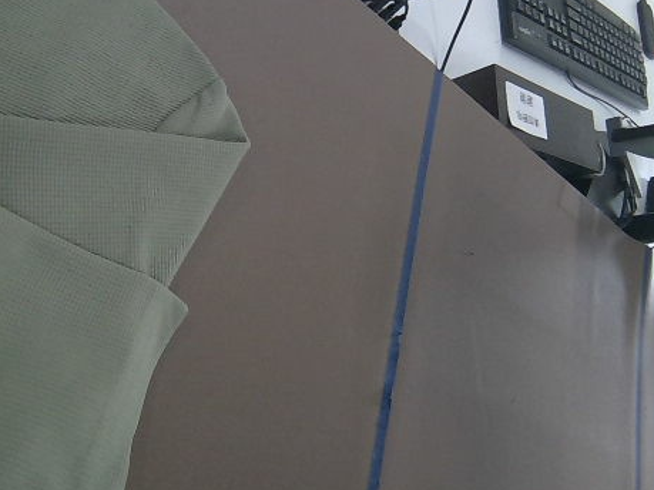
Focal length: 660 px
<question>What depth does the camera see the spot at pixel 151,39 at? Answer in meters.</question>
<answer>0.350</answer>
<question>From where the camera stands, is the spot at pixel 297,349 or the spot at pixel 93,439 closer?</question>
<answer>spot at pixel 93,439</answer>
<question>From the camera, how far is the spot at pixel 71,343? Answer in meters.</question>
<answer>0.299</answer>
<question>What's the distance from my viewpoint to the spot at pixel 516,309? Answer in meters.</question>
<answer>0.580</answer>
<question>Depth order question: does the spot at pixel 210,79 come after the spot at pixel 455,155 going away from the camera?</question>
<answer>No</answer>
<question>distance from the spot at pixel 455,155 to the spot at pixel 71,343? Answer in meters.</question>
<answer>0.352</answer>
